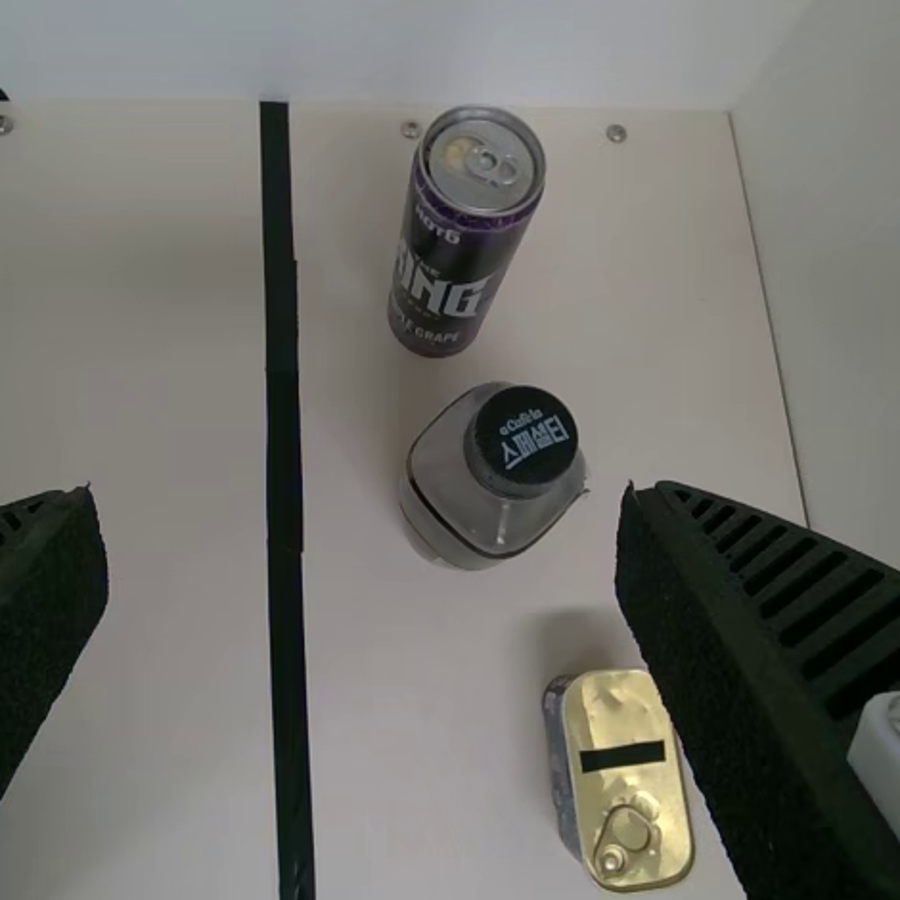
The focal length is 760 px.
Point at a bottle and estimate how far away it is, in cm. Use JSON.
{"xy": [496, 468], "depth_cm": 26.9}
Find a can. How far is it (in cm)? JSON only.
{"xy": [479, 161], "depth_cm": 31.5}
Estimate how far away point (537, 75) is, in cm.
48.1
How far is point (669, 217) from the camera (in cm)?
49.7
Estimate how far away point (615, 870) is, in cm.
34.9
